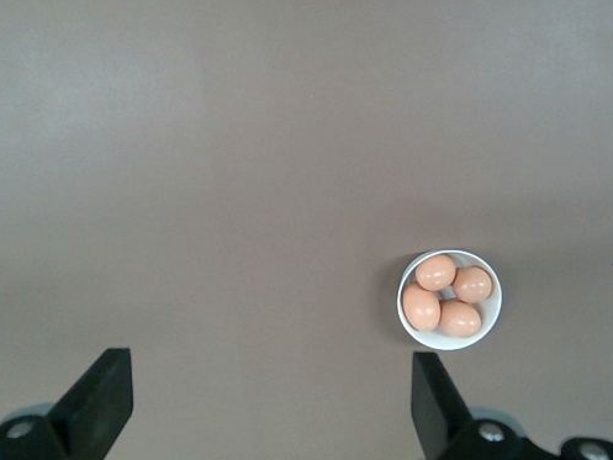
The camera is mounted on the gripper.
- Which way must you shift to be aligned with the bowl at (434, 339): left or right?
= right
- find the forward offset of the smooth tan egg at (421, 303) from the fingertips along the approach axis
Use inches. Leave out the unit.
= 14.4
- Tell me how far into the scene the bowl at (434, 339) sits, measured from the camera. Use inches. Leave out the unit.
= 21.5
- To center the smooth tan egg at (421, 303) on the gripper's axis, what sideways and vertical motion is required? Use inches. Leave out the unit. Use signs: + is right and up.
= [+5.6, -4.5]
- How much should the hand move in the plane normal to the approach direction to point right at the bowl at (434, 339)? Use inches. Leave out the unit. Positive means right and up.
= [+6.3, -6.2]
